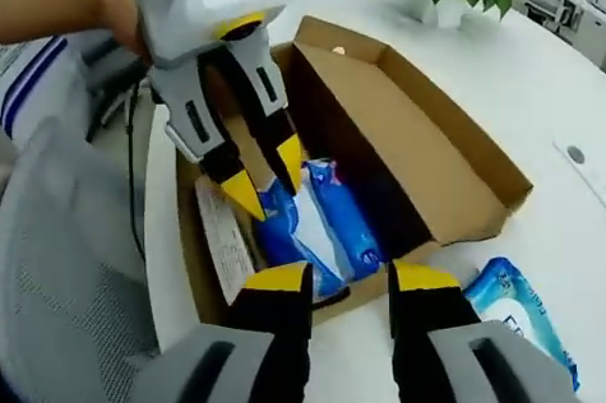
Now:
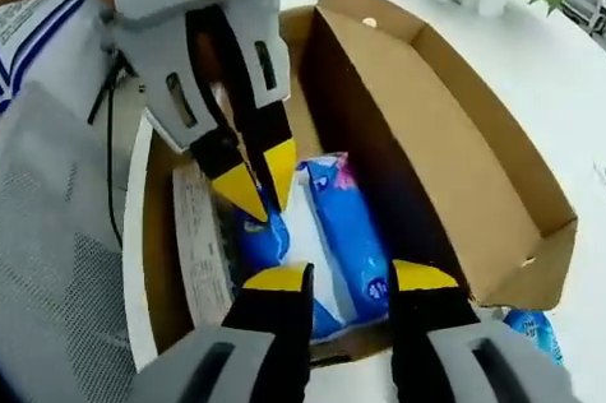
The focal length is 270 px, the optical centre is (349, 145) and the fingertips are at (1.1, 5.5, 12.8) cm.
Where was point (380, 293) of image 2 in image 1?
[372, 260]
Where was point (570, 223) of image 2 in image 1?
[528, 191]
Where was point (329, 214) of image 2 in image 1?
[327, 202]
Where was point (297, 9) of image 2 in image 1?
[279, 45]
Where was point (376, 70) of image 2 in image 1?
[348, 90]
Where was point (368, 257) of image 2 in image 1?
[360, 234]
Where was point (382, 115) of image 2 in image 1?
[353, 122]
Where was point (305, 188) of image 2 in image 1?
[306, 181]
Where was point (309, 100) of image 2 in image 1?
[294, 119]
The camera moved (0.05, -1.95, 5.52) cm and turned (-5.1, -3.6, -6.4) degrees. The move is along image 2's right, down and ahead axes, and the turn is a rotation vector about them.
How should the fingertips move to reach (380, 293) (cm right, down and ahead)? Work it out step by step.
In image 1: (372, 260)
Lens distortion: too large to triangulate
Estimated depth ≈ 13.6 cm
Right of the camera ≈ 1.8 cm
Down from the camera ≈ 8.5 cm
From the fingertips = (right, down, depth) - fingertips = (1.8, 8.5, 13.6) - (1.1, 5.5, 12.8) = (0.7, 3.0, 0.8) cm
Between the fingers? no
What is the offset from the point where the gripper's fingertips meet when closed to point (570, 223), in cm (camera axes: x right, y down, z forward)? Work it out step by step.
In image 1: (528, 191)
Lens distortion: too large to triangulate
Estimated depth ≈ 16.6 cm
Right of the camera ≈ 19.1 cm
Down from the camera ≈ 6.8 cm
From the fingertips = (right, down, depth) - fingertips = (19.1, 6.8, 16.6) - (1.1, 5.5, 12.8) = (18.0, 1.3, 3.8) cm
Between the fingers? no
